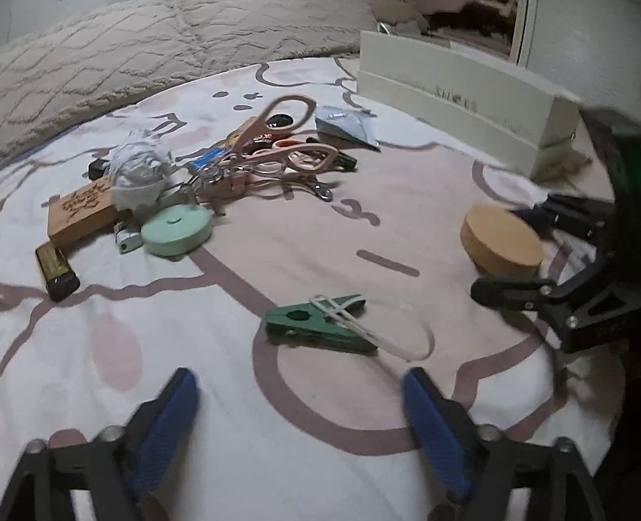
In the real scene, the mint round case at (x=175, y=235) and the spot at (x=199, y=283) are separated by four centimetres, point to point.
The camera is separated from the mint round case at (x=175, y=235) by seventeen centimetres.
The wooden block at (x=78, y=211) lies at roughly eighteen centimetres from the camera.
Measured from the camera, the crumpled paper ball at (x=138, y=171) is seventeen centimetres away.
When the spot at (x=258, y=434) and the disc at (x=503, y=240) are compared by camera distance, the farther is the disc at (x=503, y=240).
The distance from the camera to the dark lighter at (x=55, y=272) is fifteen centimetres.
